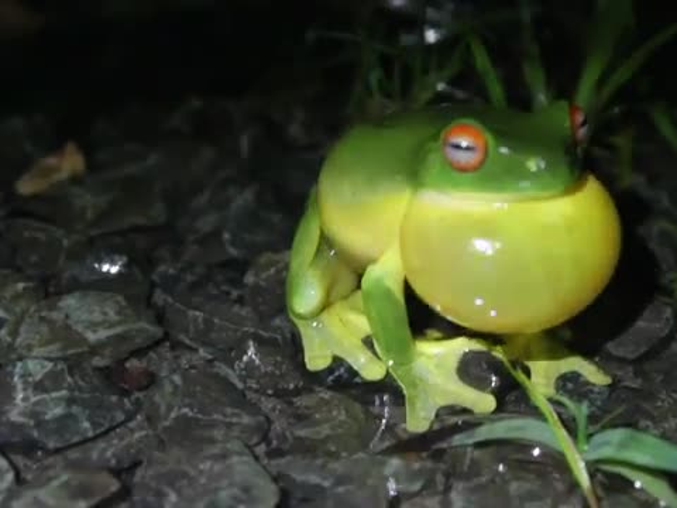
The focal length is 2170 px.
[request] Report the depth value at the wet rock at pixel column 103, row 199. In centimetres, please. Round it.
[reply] approximately 37 centimetres
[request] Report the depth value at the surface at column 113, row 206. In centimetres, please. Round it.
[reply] approximately 37 centimetres
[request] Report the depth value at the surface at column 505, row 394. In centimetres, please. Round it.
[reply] approximately 31 centimetres
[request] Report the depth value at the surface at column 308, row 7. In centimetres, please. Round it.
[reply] approximately 46 centimetres
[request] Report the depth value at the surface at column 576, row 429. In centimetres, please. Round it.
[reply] approximately 30 centimetres
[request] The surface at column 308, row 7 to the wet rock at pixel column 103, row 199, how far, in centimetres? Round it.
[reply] approximately 10 centimetres
